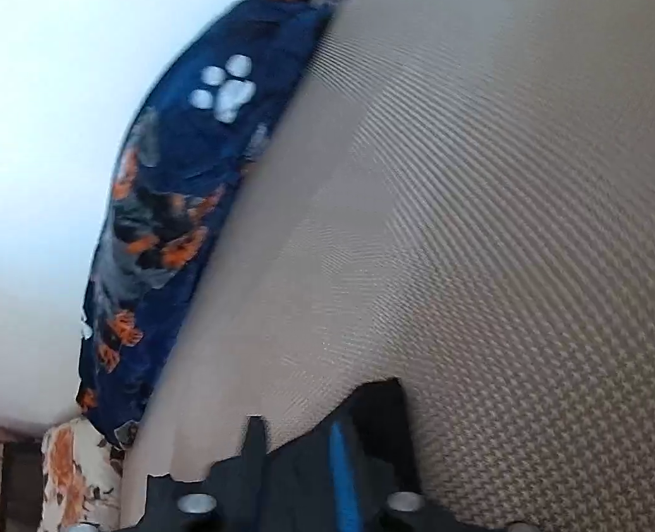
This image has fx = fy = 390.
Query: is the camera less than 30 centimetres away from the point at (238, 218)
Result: no
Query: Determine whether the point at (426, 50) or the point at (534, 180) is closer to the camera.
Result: the point at (534, 180)
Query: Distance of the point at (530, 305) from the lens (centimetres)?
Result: approximately 10.6 centimetres
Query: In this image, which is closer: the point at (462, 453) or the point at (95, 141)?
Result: the point at (462, 453)
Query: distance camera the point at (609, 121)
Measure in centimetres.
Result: approximately 9.5 centimetres
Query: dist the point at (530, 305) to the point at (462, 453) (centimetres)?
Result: approximately 5.0 centimetres
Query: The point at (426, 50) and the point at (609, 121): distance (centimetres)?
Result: approximately 12.8 centimetres
